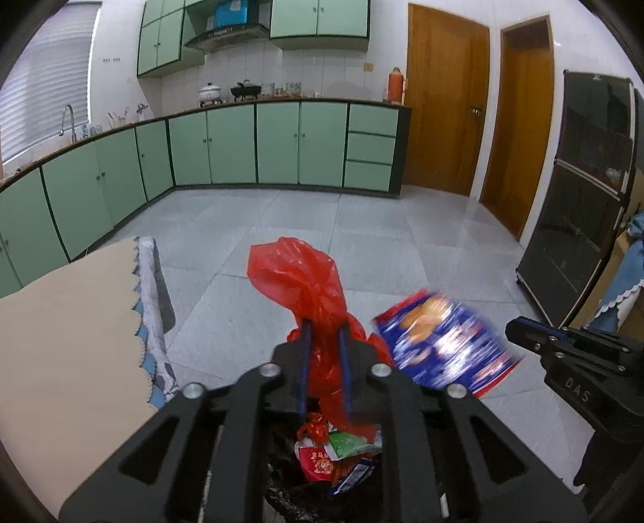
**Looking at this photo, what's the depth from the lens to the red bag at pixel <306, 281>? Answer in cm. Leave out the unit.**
10.8

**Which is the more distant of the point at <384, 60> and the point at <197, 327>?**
point at <384, 60>

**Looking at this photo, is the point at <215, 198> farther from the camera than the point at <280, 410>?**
Yes

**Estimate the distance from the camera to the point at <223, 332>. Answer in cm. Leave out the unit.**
80.8

